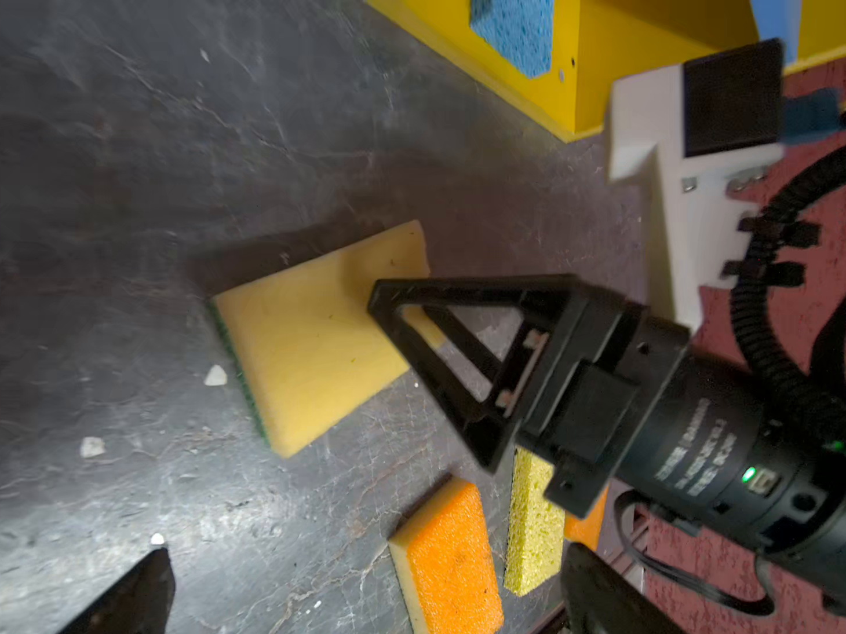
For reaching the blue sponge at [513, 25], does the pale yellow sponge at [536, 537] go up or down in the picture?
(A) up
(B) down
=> A
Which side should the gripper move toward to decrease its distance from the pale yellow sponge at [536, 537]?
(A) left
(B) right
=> B
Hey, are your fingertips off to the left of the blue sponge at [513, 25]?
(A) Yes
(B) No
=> A
